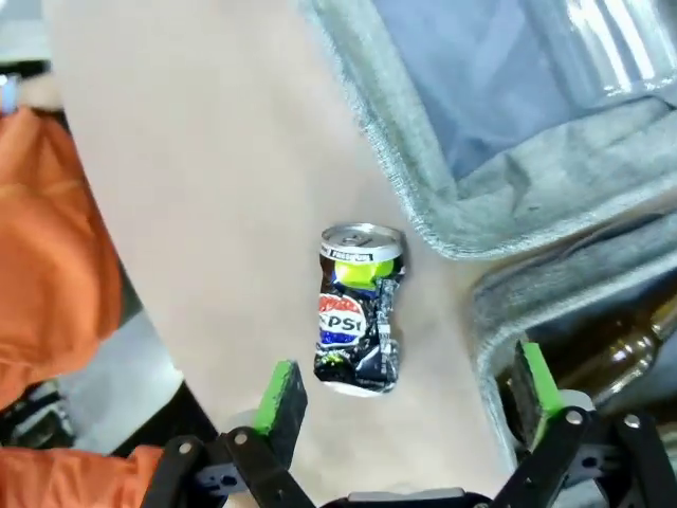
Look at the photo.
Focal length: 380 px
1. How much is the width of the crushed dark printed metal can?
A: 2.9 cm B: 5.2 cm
B
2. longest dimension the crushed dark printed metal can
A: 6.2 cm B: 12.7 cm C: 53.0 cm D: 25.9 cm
B
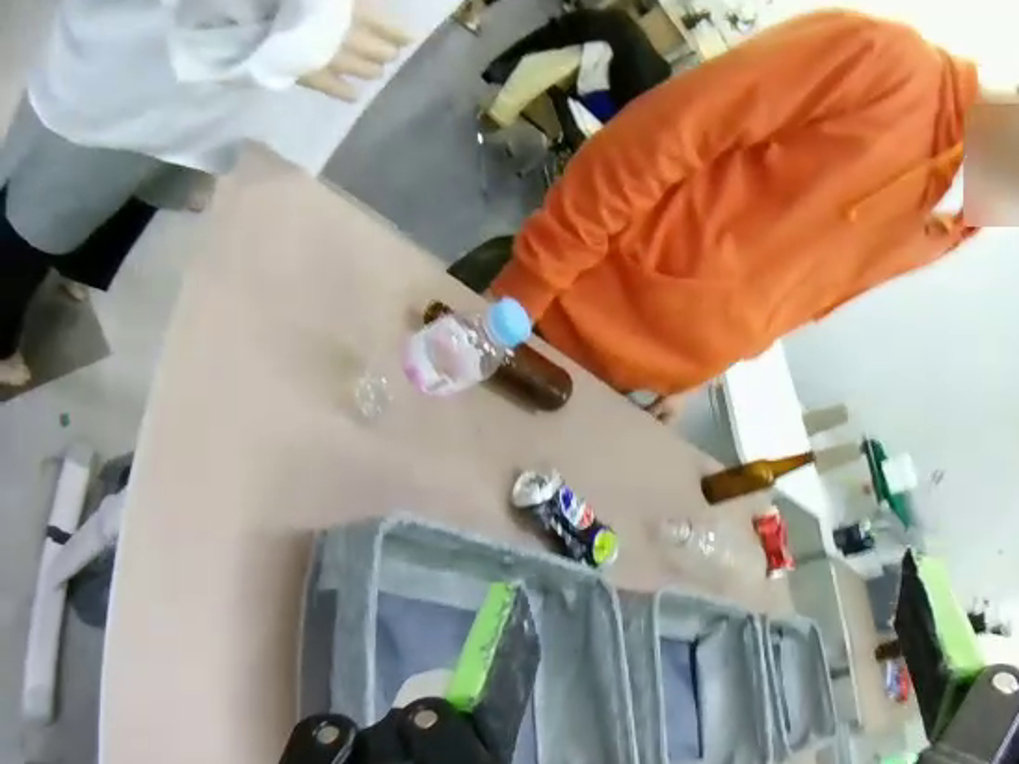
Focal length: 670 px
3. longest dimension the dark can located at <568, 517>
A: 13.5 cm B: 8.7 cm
A
